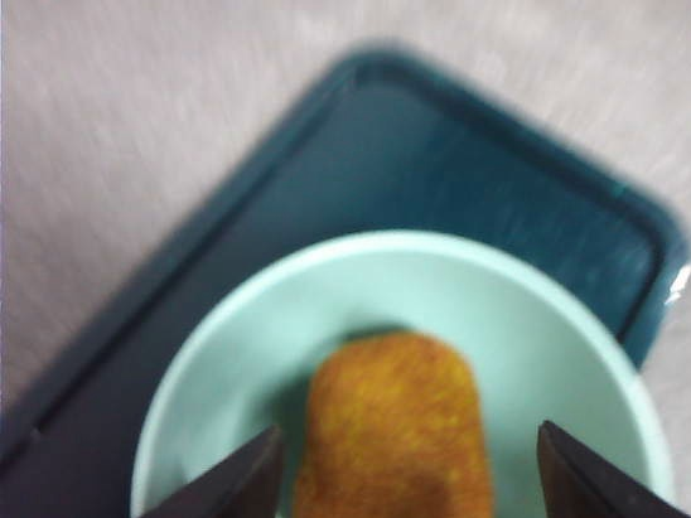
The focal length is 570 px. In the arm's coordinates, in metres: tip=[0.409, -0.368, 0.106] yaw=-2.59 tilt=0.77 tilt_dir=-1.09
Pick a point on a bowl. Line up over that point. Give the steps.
Bowl: at (580, 366)
Spot straight below the gripper: (411, 458)
Offset right in the image ≈ 0.046 m
Offset up in the image ≈ 0.023 m
Image right, in the arm's axes = (cos(yaw), sin(yaw)) = (cos(-2.59), sin(-2.59)) = (-0.852, -0.524)
Image up, in the arm's axes = (-sin(yaw), cos(yaw)) = (0.524, -0.852)
Move = offset right × image right + offset up × image up = 0.046 × (-0.852, -0.524) + 0.023 × (0.524, -0.852) = (-0.027, -0.044) m
Goal = tip + move = (0.409, -0.368) + (-0.027, -0.044) = (0.382, -0.412) m
Distance to move = √((-0.027)² + (-0.044)²) = 0.052 m
Lined up already (within 0.02 m)? 0.052 ≥ 0.02, so no
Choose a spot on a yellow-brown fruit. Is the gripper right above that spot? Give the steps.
Yellow-brown fruit: at (394, 479)
Spot straight below the gripper: (411, 458)
Offset right in the image ≈ -0.004 m
Offset up in the image ≈ -0.005 m
Image right, in the arm's axes = (cos(yaw), sin(yaw)) = (cos(-2.59), sin(-2.59)) = (-0.852, -0.524)
Image up, in the arm's axes = (-sin(yaw), cos(yaw)) = (0.524, -0.852)
Move = offset right × image right + offset up × image up = -0.004 × (-0.852, -0.524) + (-0.005) × (0.524, -0.852) = (0.001, 0.006) m
Goal = tip + move = (0.409, -0.368) + (0.001, 0.006) = (0.410, -0.362) m
Distance to move = √(0.001² + 0.006²) = 0.006 m
Lined up (within 0.02 m)? 0.006 < 0.02, so yes
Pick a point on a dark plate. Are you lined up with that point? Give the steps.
Dark plate: at (479, 177)
Spot straight below the gripper: (411, 458)
Offset right in the image ≈ 0.032 m
Offset up in the image ≈ 0.118 m
Image right, in the arm's axes = (cos(yaw), sin(yaw)) = (cos(-2.59), sin(-2.59)) = (-0.852, -0.524)
Image up, in the arm's axes = (-sin(yaw), cos(yaw)) = (0.524, -0.852)
Move = offset right × image right + offset up × image up = 0.032 × (-0.852, -0.524) + 0.118 × (0.524, -0.852) = (0.035, -0.117) m
Goal = tip + move = (0.409, -0.368) + (0.035, -0.117) = (0.444, -0.485) m
Distance to move = √(0.035² + (-0.117)²) = 0.122 m
Lined up (within 0.02 m)? 0.122 ≥ 0.02, so no
